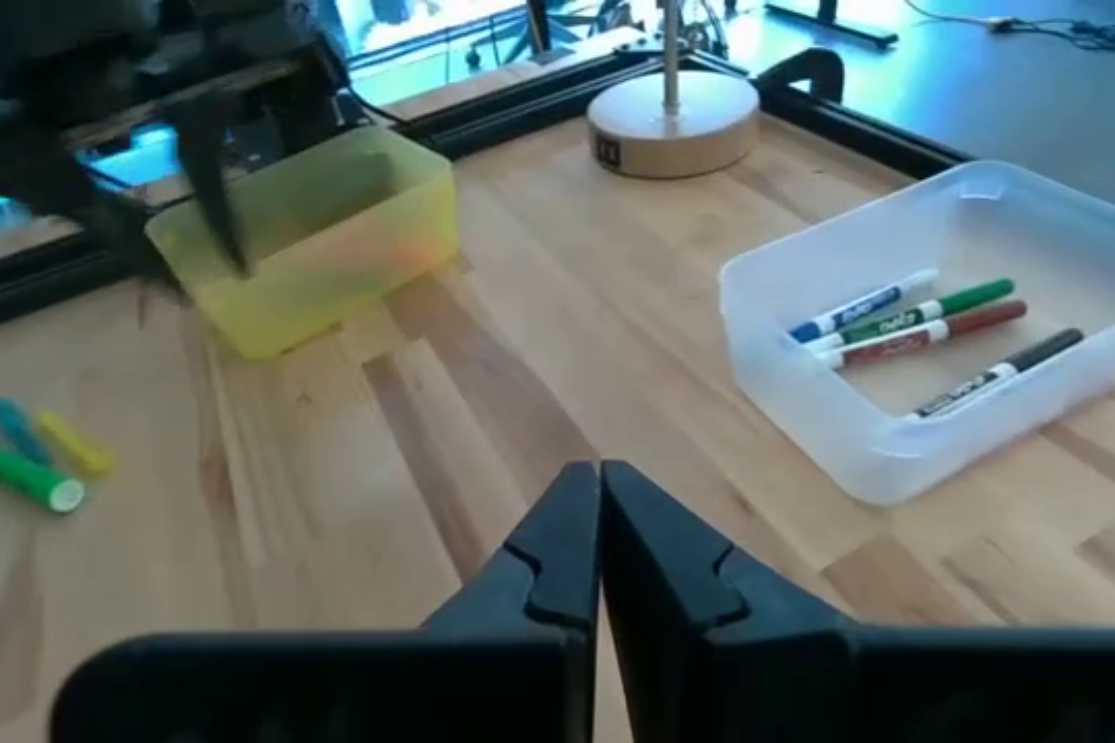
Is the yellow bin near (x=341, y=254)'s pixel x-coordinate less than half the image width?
yes

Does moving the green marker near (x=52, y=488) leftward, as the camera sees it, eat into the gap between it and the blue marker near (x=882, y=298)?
no

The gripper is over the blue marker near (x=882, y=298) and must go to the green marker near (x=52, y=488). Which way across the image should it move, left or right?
left

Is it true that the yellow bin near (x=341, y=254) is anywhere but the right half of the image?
yes

